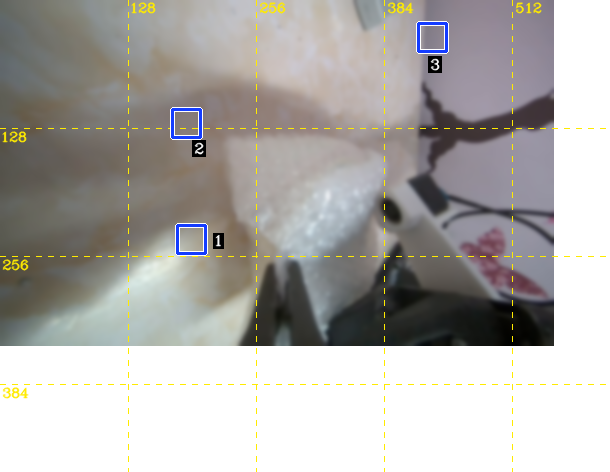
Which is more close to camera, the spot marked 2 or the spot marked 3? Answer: the spot marked 2
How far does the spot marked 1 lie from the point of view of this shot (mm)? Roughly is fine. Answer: 122 mm
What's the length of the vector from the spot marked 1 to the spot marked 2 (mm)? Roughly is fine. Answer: 67 mm
